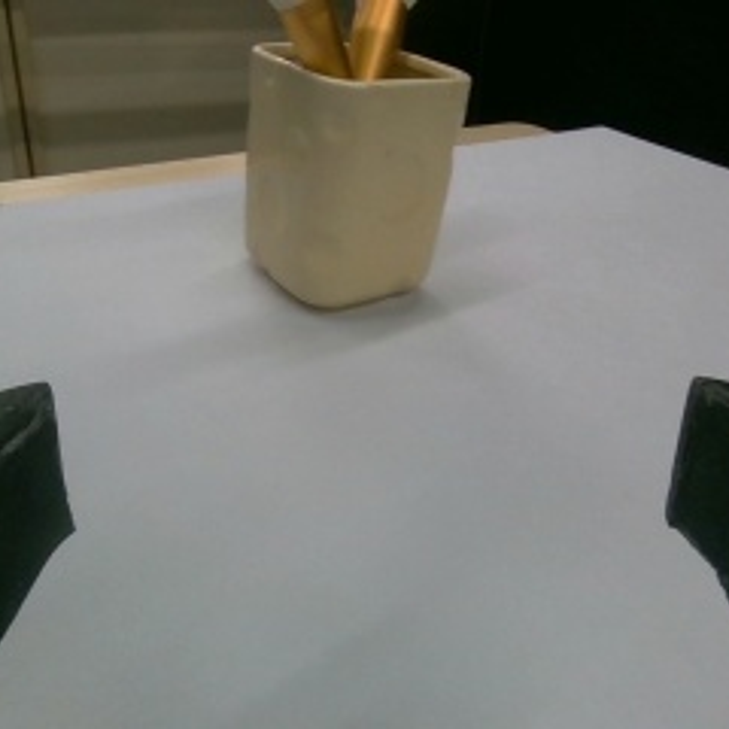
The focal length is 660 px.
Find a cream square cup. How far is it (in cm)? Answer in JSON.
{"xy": [350, 141], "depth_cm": 27.1}
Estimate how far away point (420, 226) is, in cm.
31.8
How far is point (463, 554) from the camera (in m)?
0.210
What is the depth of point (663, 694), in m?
0.178
